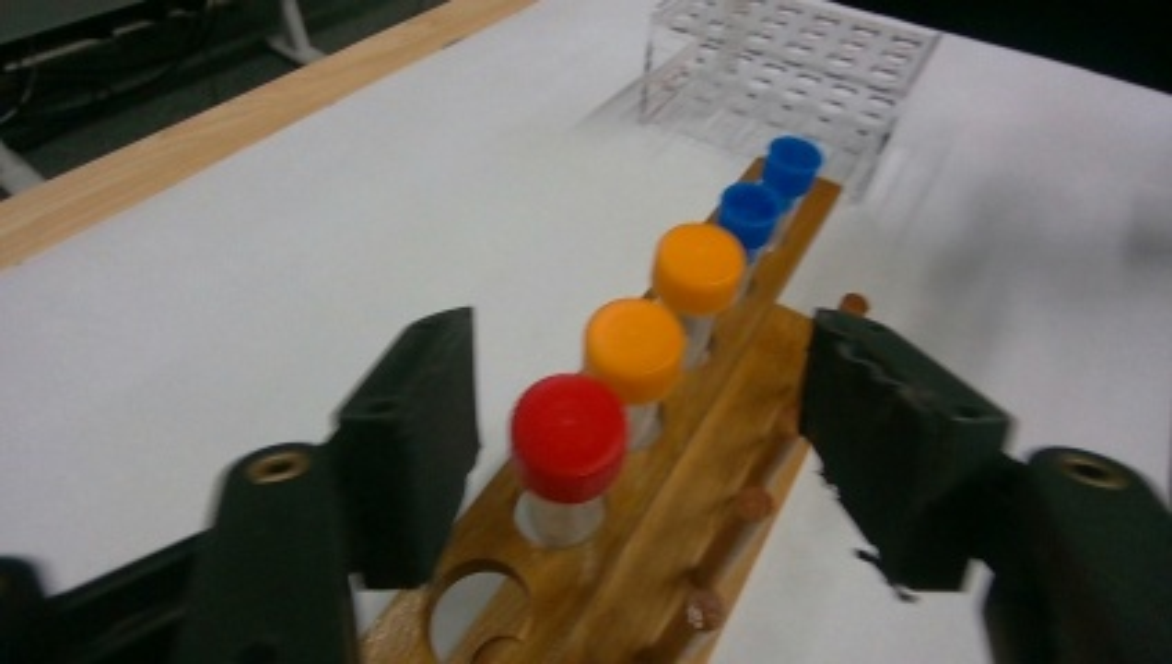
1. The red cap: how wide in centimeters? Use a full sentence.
A gripper closing on the red cap needs an opening of about 1.9 cm.
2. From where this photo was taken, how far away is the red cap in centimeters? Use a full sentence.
In this image, the depth of the red cap is roughly 10.4 cm.
